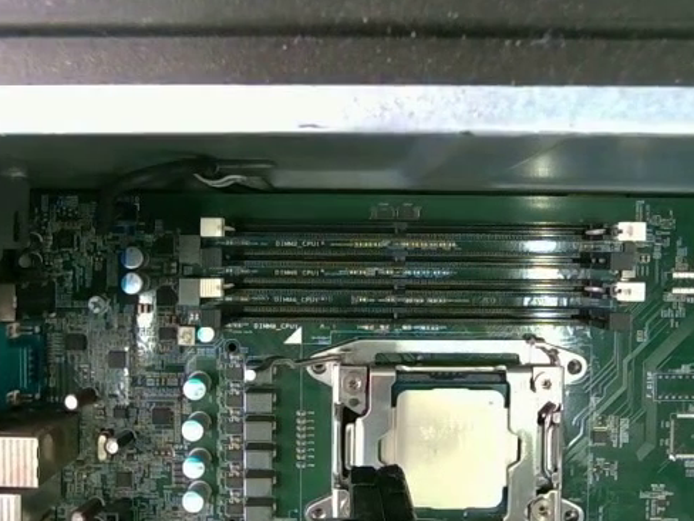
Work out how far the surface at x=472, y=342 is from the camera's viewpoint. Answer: ~8.1 inches
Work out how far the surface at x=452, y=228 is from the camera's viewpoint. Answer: ~8.1 inches
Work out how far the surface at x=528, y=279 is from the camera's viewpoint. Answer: ~8.1 inches
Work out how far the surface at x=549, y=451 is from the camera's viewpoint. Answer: ~8.0 inches
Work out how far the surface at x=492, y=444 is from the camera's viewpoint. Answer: ~7.9 inches
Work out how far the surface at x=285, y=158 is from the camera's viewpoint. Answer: ~6.4 inches
